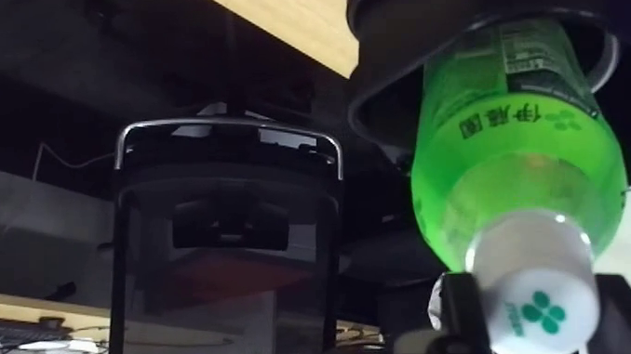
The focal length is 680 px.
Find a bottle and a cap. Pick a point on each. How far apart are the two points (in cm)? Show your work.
Bottle: pixel (516, 163), depth ~ 18.0 cm
Cap: pixel (530, 258), depth ~ 15.5 cm
Difference across the image ~ 2.5 cm
Depth difference = 18.0 - 15.5 = 2.5 cm
Distance = sqrt(difference across the image**2 + depth difference**2) = sqrt(2.5**2 + 2.5**2) = 3.5 cm
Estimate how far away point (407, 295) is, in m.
2.759
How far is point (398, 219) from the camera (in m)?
2.418
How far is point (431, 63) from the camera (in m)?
0.250
